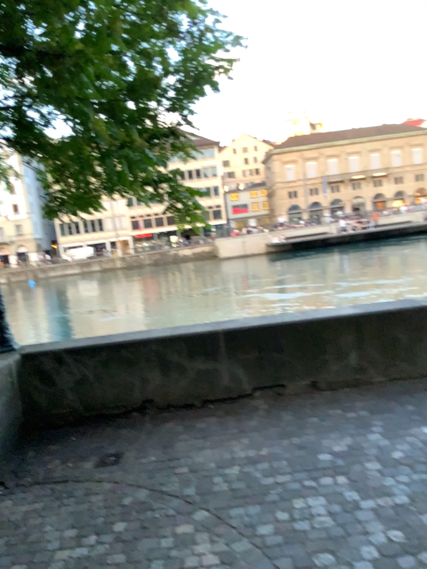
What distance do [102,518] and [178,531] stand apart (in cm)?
54

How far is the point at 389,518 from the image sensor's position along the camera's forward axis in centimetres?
243

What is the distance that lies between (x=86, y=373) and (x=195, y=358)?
1055 millimetres

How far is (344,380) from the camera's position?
14.5 ft

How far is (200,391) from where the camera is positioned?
4480 mm

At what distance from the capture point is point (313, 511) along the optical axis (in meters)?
2.58

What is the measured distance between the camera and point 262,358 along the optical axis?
441cm

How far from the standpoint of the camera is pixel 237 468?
3.19 m

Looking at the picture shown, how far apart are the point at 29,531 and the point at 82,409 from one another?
5.80 ft

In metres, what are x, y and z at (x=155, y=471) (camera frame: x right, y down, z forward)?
(-0.41, 1.38, 3.35)

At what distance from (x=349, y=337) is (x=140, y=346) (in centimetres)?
196

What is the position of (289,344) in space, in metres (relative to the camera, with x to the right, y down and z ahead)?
(0.72, 0.62, 4.39)

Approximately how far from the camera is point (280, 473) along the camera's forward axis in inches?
120

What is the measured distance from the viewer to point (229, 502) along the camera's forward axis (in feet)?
9.17

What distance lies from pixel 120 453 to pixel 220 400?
112 centimetres

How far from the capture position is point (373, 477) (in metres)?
2.83

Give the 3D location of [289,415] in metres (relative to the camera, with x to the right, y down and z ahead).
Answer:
(0.65, 1.17, 4.01)
